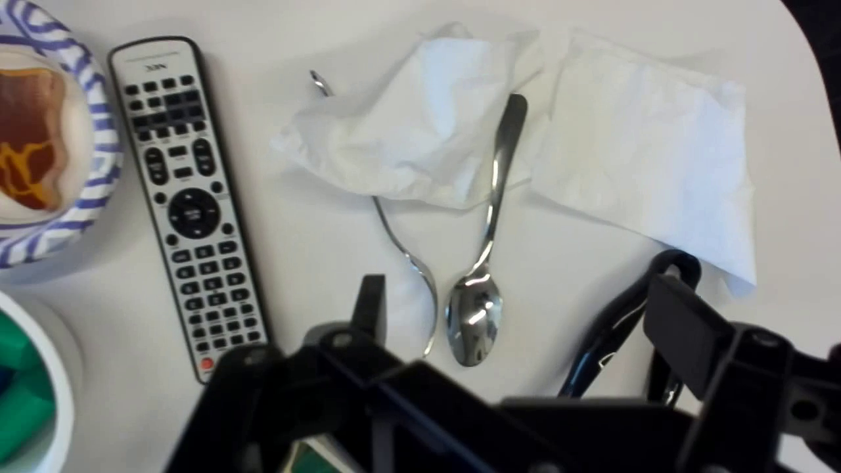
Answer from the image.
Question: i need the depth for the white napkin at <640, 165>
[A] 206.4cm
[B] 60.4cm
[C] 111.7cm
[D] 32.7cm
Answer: D

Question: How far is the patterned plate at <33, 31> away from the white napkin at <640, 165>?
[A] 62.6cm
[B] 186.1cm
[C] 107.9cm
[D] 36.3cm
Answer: D

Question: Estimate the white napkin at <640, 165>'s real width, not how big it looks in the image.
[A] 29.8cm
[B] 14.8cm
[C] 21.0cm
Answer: B

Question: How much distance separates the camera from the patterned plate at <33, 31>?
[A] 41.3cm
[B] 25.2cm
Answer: B

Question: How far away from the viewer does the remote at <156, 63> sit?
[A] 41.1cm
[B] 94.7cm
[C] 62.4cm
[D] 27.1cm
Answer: D

